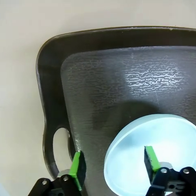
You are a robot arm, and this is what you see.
Prompt: Any idea how far point column 151, row 119 is from the blue bowl at column 171, row 134? Measure in cm. Leave out the unit.
Response: 4.2

Prompt: Need the closer of point column 13, row 123 and point column 151, row 119 to the camera.
Response: point column 151, row 119

Prompt: closer one? the blue bowl at column 171, row 134 / point column 195, row 113
Response: blue bowl at column 171, row 134

Prompt: How far away from the viewer does point column 37, row 60 sit? Measure in cm. Leave out the unit.
Response: 15.5

Prompt: Tell me the distance between point column 86, row 32 and point column 69, row 22. Measure in cm. Leave out the unit.
Response: 2.3

Prompt: the depth at point column 69, row 22? Measure in cm. Leave out the unit.
Response: 14.8

Prompt: Point column 86, row 32 is how far from the camera? Measure in cm. Leave out the unit.
Response: 15.1

